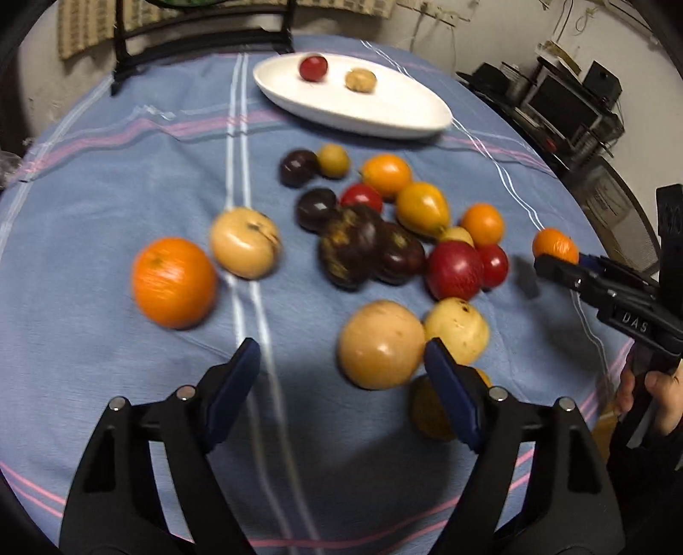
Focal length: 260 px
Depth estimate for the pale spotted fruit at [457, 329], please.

about 0.121 m

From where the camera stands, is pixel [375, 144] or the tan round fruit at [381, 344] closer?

the tan round fruit at [381, 344]

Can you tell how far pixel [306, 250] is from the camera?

about 0.161 m

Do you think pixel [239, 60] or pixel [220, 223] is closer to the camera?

pixel [220, 223]

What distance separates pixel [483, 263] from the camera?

about 0.161 m

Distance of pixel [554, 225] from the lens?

about 0.249 m

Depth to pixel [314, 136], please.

about 0.228 m

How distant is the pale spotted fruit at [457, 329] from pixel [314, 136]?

about 0.209 m

